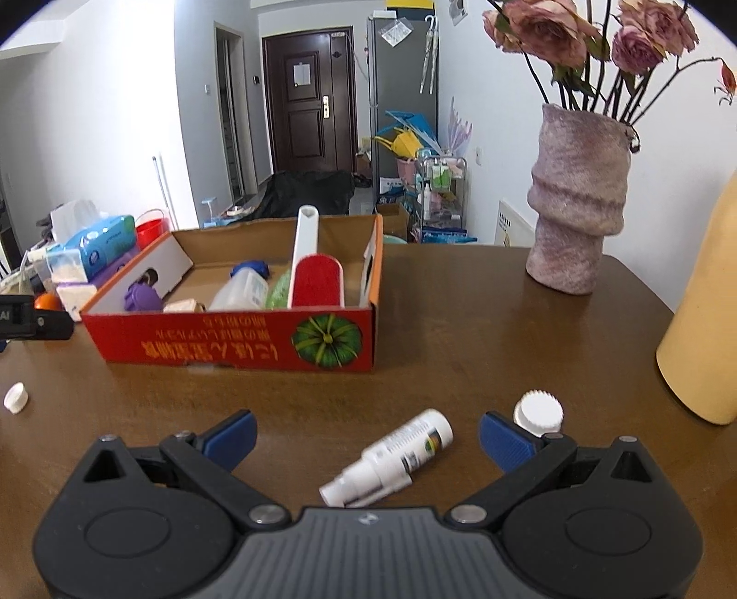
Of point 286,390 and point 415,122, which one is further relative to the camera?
point 415,122

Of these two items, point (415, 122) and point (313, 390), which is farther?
point (415, 122)

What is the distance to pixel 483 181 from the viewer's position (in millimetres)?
1502

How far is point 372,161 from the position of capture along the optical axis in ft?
8.94

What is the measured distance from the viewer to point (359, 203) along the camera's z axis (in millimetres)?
3243

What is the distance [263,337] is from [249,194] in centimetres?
395.3

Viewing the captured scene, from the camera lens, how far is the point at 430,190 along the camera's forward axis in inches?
69.88

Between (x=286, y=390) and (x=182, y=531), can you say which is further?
(x=286, y=390)

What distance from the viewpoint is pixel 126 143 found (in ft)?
6.39

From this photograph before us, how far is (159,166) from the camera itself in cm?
209.8

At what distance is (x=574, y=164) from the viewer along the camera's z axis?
12.00 inches

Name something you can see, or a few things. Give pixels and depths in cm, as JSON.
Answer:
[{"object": "small white plastic spray bottle", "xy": [392, 461], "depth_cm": 20.4}, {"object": "ridged white plastic cap", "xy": [538, 411], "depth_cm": 23.9}]

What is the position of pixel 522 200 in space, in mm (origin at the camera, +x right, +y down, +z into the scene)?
(552, -478, 1089)

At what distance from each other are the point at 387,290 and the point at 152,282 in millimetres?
319

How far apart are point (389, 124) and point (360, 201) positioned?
3.323ft

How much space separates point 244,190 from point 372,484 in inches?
160.16

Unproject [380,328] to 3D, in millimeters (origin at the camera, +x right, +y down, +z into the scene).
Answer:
(11, -4, 354)

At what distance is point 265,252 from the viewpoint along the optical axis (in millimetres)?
472
